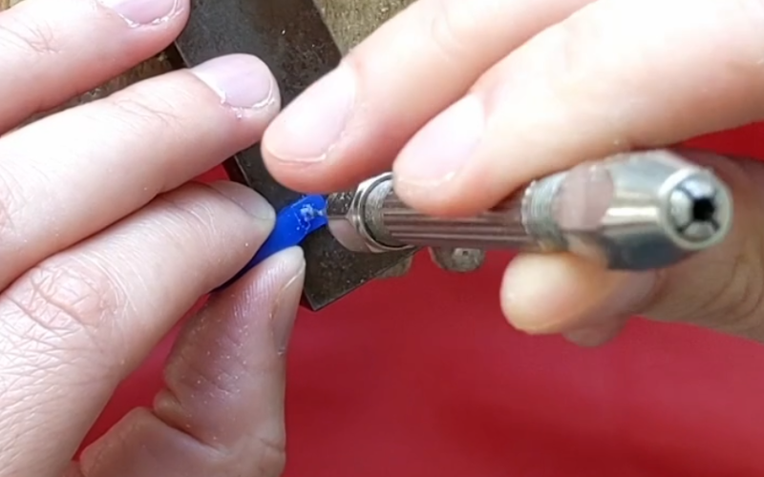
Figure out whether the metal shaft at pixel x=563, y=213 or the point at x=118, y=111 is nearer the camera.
the metal shaft at pixel x=563, y=213

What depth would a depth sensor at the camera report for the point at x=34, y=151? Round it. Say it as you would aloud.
twenty-nine centimetres

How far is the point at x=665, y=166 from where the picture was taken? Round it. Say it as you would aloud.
twenty-one centimetres

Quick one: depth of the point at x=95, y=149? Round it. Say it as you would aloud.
thirty centimetres

